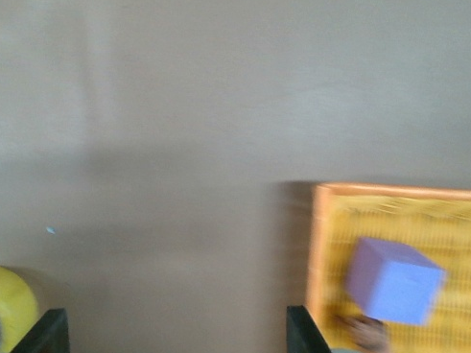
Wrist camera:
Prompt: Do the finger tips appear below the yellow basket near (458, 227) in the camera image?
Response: yes

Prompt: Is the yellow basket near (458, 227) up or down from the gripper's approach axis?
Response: down

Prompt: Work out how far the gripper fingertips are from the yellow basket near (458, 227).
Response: 0.380m

